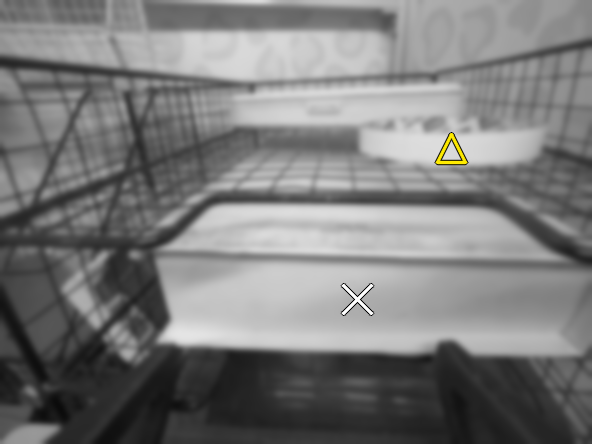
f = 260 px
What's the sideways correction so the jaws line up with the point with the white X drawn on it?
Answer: right by 21 mm
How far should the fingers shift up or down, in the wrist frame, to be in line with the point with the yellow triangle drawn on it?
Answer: up by 46 mm
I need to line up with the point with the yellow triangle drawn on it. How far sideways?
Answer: right by 91 mm
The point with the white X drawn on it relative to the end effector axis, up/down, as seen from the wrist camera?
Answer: up by 11 mm
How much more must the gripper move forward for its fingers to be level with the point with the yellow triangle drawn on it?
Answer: 99 mm
